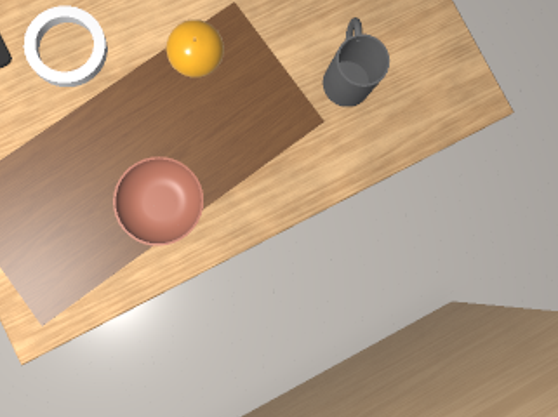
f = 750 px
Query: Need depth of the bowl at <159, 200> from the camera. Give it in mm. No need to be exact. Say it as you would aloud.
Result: one thousand one millimetres
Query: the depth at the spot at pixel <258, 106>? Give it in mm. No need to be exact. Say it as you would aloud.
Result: one thousand twenty-nine millimetres
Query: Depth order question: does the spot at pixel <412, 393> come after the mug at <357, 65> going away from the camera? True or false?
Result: true
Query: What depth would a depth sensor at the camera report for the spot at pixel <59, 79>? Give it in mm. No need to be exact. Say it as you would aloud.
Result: nine hundred eighty-four millimetres
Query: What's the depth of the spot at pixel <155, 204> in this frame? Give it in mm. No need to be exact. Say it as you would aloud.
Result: one thousand millimetres
